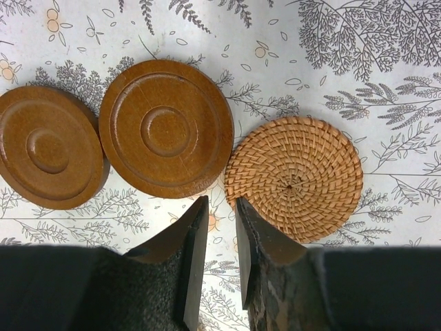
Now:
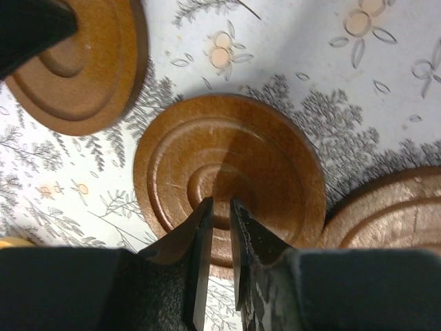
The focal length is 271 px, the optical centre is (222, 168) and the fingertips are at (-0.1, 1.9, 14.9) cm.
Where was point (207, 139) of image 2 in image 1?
[20, 119]
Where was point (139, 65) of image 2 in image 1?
out of view
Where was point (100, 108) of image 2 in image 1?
out of view
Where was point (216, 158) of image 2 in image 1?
[30, 128]
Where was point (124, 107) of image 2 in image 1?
out of view
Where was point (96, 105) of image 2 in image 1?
out of view
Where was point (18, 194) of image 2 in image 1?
out of view
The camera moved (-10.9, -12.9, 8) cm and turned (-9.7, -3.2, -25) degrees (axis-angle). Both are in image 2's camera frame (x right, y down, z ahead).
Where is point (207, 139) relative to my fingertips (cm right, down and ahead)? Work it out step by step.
In image 1: (20, 119)
Lens distortion: small
Corrected for the turn = (20, 119) rotated by (9.7, 3.2, 25) degrees = (79, -9)
Shift in y = -9 - 139 = -148 px
Pixels from centre = -9 - 168 = -177 px
Depth = (focal length · move down - pixels from centre · move ahead) / shift = (271 · (-12.9) - (-177) · 8) / (-148) = (-3495.9 - (-1416)) / (-148) = -2079.9 / (-148) = 14.1 cm
Right of the camera = (x - centre x) · depth / focal length = (207 - 222) · 14.1 / 271 = -0.8 cm
Down from the camera = (y - centre y) · depth / focal length = (139 - 168) · 14.1 / 271 = -1.5 cm
Offset = (right, down, depth) - fingertips = (-0.8, -1.5, 14.1) - (-0.1, 1.9, 14.9) = (-0.7, -3.4, -0.8) cm
Would closing now pinch that exact spot? no
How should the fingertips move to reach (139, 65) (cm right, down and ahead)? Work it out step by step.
In image 1: out of view, so can't triangulate
Depth ≈ 13.8 cm
Right of the camera = (x - centre x) · depth / focal length = (139 - 222) · 13.8 / 271 = -4.2 cm
Down from the camera = (y - centre y) · depth / focal length = (65 - 168) · 13.8 / 271 = -5.2 cm
Offset = (right, down, depth) - fingertips = (-4.2, -5.2, 13.8) - (-0.1, 1.9, 14.9) = (-4.1, -7.1, -1.1) cm
Would closing now pinch that exact spot? no
